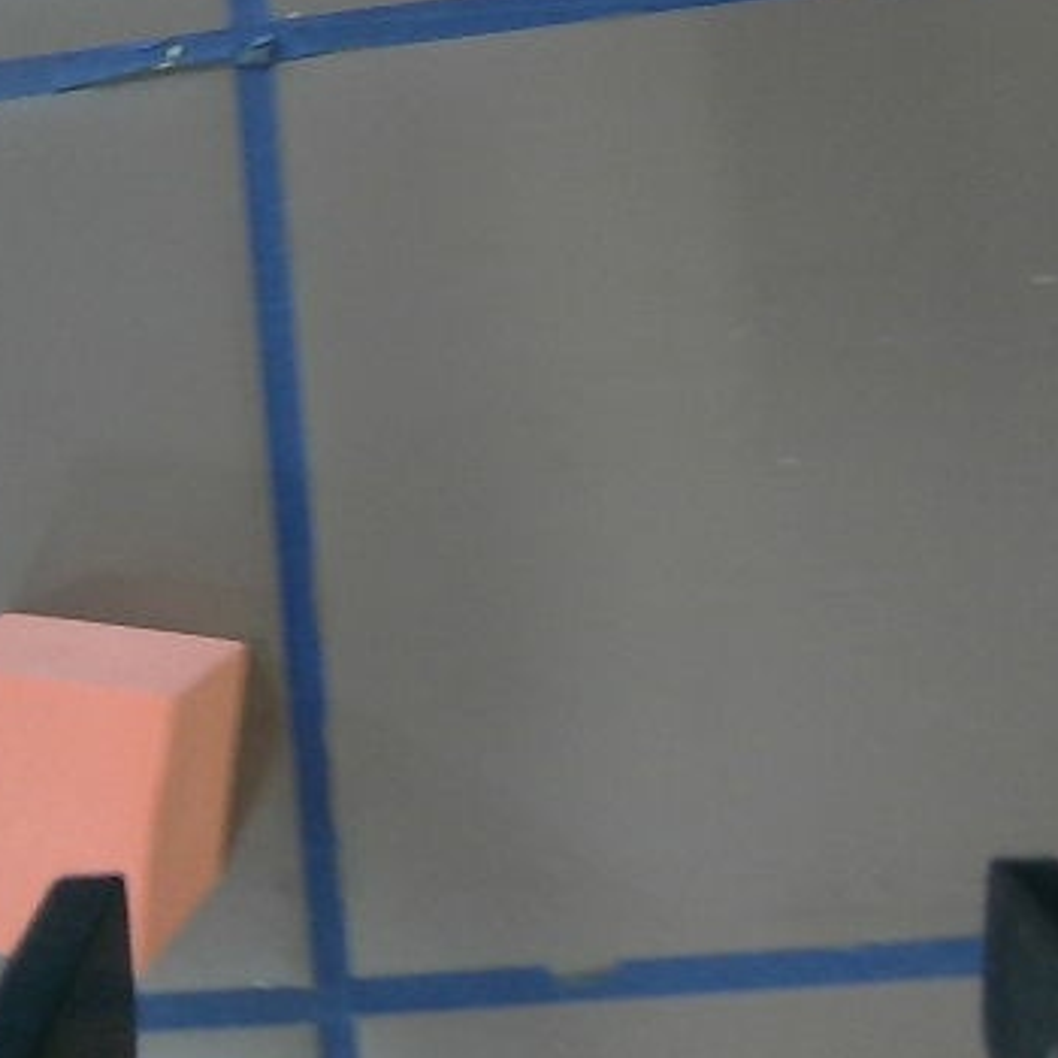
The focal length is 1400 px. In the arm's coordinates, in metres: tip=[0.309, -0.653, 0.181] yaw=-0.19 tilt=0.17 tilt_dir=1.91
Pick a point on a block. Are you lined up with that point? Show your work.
Block: at (58, 751)
Where the gripper would land: (568, 664)
Offset right in the image ≈ -0.105 m
Offset up in the image ≈ -0.009 m
Image right, in the arm's axes = (cos(yaw), sin(yaw)) = (cos(-0.19), sin(-0.19)) = (0.982, -0.189)
Image up, in the arm's axes = (-sin(yaw), cos(yaw)) = (0.189, 0.982)
Move = offset right * image right + offset up * image up = -0.105 * (0.982, -0.189) + (-0.009) * (0.189, 0.982) = (-0.105, 0.011) m
Target = tip + move = (0.309, -0.653) + (-0.105, 0.011) = (0.204, -0.642) m
Length of the move = sqrt((-0.105)^2 + 0.011^2) = 0.106 m
Lined up (within 0.02 m)? 0.106 >= 0.02, so no
